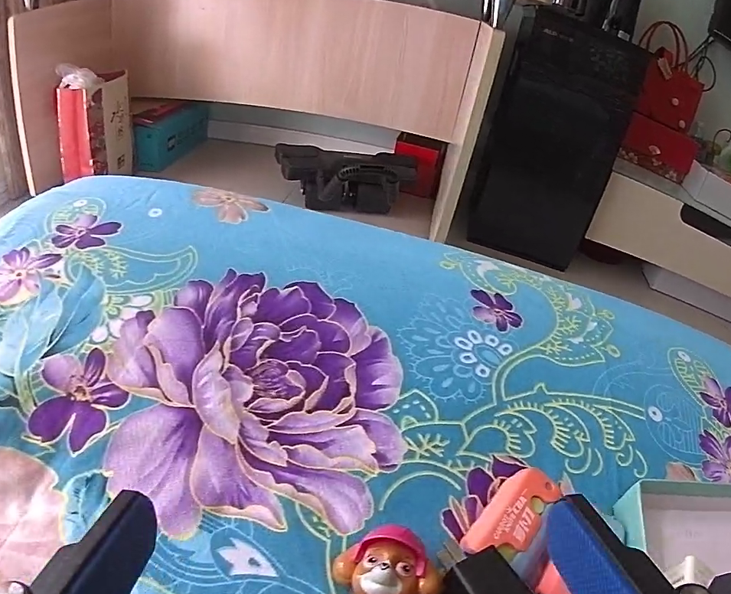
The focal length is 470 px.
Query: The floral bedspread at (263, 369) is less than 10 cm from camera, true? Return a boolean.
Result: false
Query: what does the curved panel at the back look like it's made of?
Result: it looks like light wood or a wood-effect board.
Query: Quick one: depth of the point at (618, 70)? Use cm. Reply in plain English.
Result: It's about 96.3 cm away.
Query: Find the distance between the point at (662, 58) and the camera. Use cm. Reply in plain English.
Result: Maybe 111.1 cm.
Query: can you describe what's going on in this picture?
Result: a gripper is reaching over a blue surface covered in a bright floral fabric, with a few small items near its jaws, including a toy figure. behind it there's a pale wood desk or cabinet with bags and boxes under it. a tall black appliance or cabinet and some red bags are off to the right.
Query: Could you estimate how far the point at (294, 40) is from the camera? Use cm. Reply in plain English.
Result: The depth is 125.4 cm.
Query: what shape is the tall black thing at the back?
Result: it's an upright rectangular box.
